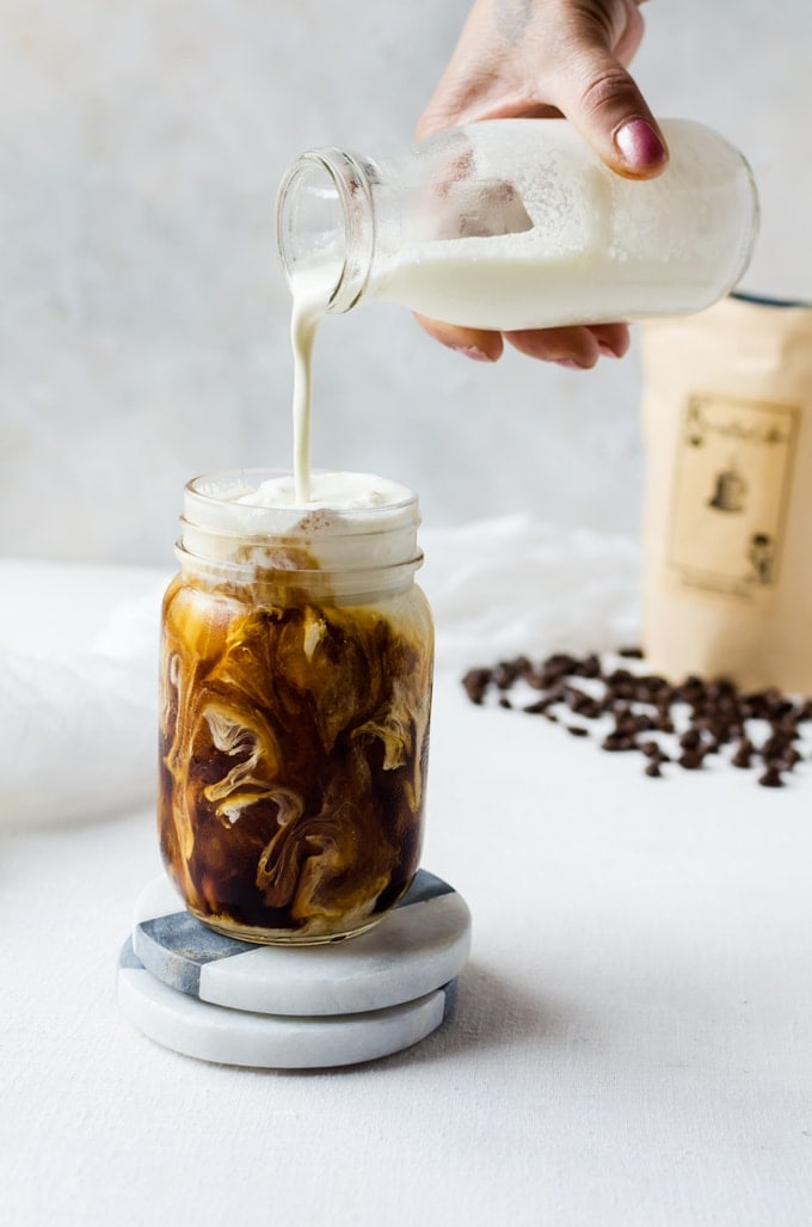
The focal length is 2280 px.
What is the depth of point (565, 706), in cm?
99.9
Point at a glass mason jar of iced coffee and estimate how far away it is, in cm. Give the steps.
Pixel: (295, 706)
Endpoints: (287, 942), (290, 478)
Size in pixels = sqrt((290 - 287)**2 + (942 - 478)**2) = 464 px
True size ~ 13.1 cm
Distance from the camera = focal length * true size / size in pixels = 2280 * 13.1 / 464 = 64.4 cm
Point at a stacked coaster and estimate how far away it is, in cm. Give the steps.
Pixel: (295, 983)
Endpoints: (118, 993), (459, 970)
Size in pixels = sqrt((459 - 118)**2 + (993 - 970)**2) = 342 px
True size ~ 9.8 cm
Distance from the camera = focal length * true size / size in pixels = 2280 * 9.8 / 342 = 65.3 cm
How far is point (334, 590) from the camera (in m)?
0.640
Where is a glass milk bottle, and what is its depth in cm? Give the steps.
Pixel: (521, 226)
Endpoints: (277, 226), (756, 226)
Size in pixels = 756 - 277 = 479 px
True size ~ 14.3 cm
Distance from the camera = focal length * true size / size in pixels = 2280 * 14.3 / 479 = 68.1 cm
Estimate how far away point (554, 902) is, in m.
0.762
